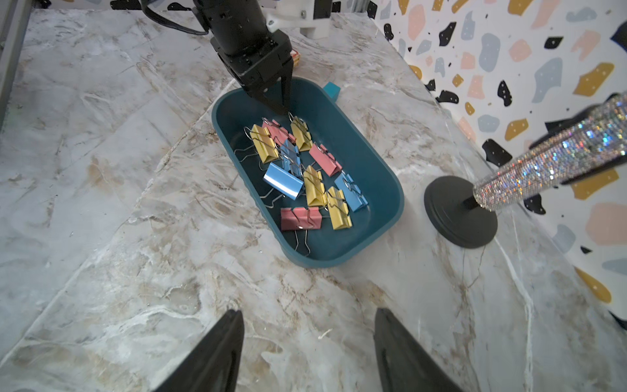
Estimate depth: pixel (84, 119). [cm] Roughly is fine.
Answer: The camera is 30 cm from pixel (84, 119).
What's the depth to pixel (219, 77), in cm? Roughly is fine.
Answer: It's about 39 cm away.
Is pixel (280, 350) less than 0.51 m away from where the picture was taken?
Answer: Yes
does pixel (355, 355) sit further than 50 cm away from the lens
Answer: No
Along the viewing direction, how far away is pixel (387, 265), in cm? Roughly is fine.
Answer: Approximately 29 cm.
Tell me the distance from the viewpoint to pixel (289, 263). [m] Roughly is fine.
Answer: It's about 0.27 m away.
